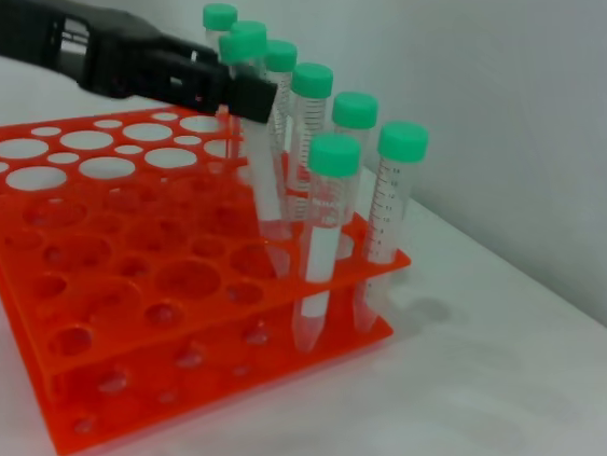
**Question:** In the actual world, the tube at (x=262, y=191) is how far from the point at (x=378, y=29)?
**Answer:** 23.8 centimeters

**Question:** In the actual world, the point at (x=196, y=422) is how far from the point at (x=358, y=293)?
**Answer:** 10.0 centimeters

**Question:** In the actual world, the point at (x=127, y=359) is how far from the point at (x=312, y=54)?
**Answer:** 35.1 centimeters

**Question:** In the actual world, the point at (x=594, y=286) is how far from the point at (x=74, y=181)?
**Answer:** 31.7 centimeters

